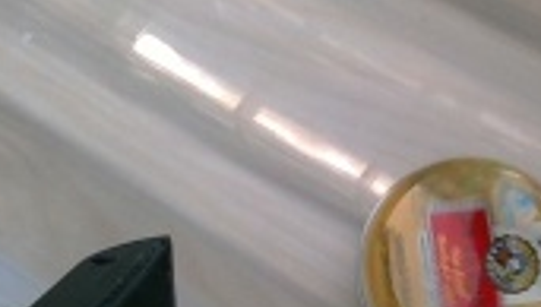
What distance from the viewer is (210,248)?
0.249m

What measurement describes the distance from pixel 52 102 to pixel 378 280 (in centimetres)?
14.9

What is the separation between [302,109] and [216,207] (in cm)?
5.0

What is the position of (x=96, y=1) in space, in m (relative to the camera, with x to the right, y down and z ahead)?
(-0.069, -0.061, 0.300)

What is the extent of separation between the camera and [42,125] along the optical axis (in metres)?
0.279

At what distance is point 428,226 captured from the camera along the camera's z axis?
214mm

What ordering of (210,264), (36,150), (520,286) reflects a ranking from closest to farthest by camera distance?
(520,286) < (210,264) < (36,150)

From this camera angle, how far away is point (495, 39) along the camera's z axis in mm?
269

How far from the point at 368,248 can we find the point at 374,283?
0.45 inches

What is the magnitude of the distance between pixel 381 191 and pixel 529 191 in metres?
0.056

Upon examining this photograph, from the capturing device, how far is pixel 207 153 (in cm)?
26.5

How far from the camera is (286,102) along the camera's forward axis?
0.269 meters

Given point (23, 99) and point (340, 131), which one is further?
point (23, 99)

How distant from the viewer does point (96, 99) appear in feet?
0.920

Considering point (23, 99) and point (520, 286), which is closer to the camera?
point (520, 286)

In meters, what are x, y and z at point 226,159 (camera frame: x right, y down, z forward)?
(-0.016, 0.003, 0.263)

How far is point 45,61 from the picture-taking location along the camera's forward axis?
0.291 m

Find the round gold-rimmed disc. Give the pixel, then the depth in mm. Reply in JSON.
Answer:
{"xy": [472, 270], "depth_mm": 207}
